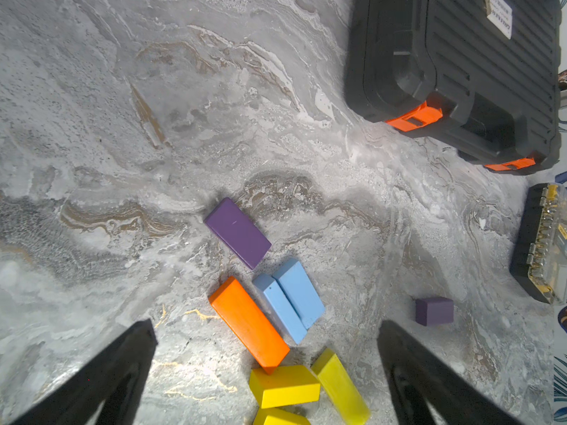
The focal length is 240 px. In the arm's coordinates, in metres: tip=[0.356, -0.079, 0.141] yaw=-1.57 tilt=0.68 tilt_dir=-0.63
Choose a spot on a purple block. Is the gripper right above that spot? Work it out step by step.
Purple block: pixel (227, 222)
Spot straight below the gripper: (204, 271)
Error right in the picture ≈ 0.016 m
Error up in the picture ≈ 0.041 m
Picture right, in the arm's axes = (cos(yaw), sin(yaw)) = (cos(-1.57), sin(-1.57)) = (0.001, -1.000)
Picture up, in the arm's axes = (-sin(yaw), cos(yaw)) = (1.000, 0.001)
Move = error right * picture right + error up * picture up = 0.016 * (0.001, -1.000) + 0.041 * (1.000, 0.001) = (0.041, -0.016) m
Target = tip + move = (0.356, -0.079) + (0.041, -0.016) = (0.397, -0.095) m
Length of the move = sqrt(0.041^2 + (-0.016)^2) = 0.044 m
Lined up (within 0.02 m)? 0.044 >= 0.02, so no
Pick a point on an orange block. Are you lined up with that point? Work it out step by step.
Orange block: pixel (236, 309)
Spot straight below the gripper: (204, 271)
Error right in the picture ≈ 0.026 m
Error up in the picture ≈ -0.030 m
Picture right, in the arm's axes = (cos(yaw), sin(yaw)) = (cos(-1.57), sin(-1.57)) = (0.001, -1.000)
Picture up, in the arm's axes = (-sin(yaw), cos(yaw)) = (1.000, 0.001)
Move = error right * picture right + error up * picture up = 0.026 * (0.001, -1.000) + (-0.030) * (1.000, 0.001) = (-0.030, -0.026) m
Target = tip + move = (0.356, -0.079) + (-0.030, -0.026) = (0.326, -0.105) m
Length of the move = sqrt((-0.030)^2 + (-0.026)^2) = 0.040 m
Lined up (within 0.02 m)? 0.040 >= 0.02, so no
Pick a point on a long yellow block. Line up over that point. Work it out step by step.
Long yellow block: pixel (329, 369)
Spot straight below the gripper: (204, 271)
Error right in the picture ≈ 0.126 m
Error up in the picture ≈ -0.104 m
Picture right, in the arm's axes = (cos(yaw), sin(yaw)) = (cos(-1.57), sin(-1.57)) = (0.001, -1.000)
Picture up, in the arm's axes = (-sin(yaw), cos(yaw)) = (1.000, 0.001)
Move = error right * picture right + error up * picture up = 0.126 * (0.001, -1.000) + (-0.104) * (1.000, 0.001) = (-0.104, -0.126) m
Target = tip + move = (0.356, -0.079) + (-0.104, -0.126) = (0.252, -0.205) m
Length of the move = sqrt((-0.104)^2 + (-0.126)^2) = 0.163 m
Lined up to begin with (within 0.02 m)? 0.163 >= 0.02, so no
